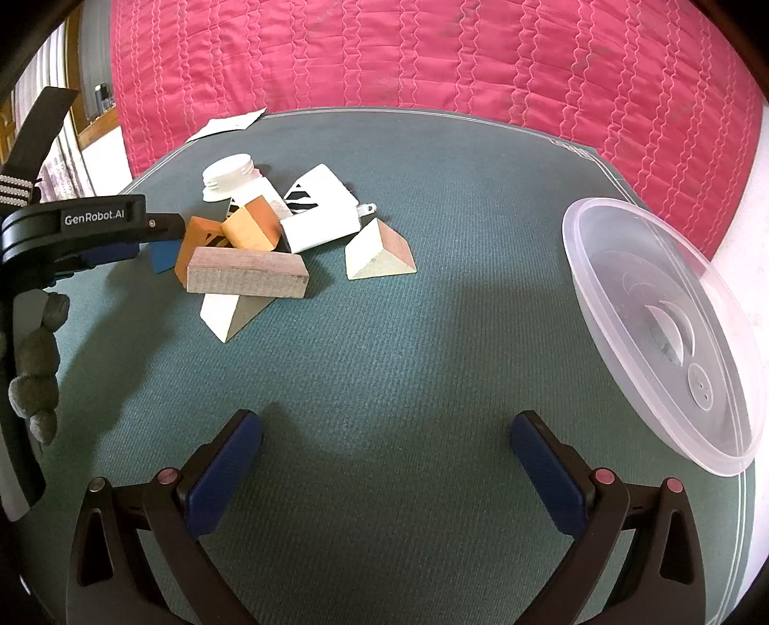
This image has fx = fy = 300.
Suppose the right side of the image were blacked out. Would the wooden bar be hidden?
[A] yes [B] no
B
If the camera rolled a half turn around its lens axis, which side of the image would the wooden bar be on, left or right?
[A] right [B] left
A
